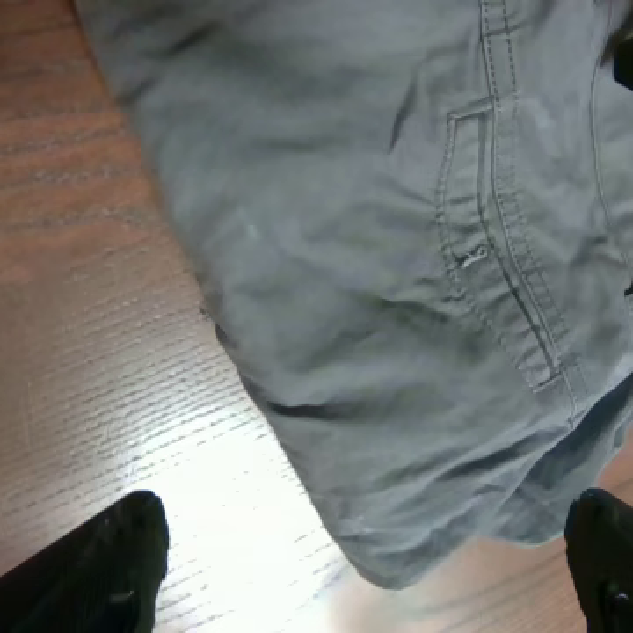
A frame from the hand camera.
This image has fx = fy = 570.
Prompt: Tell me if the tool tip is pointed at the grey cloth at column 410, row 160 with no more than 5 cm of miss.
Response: Yes

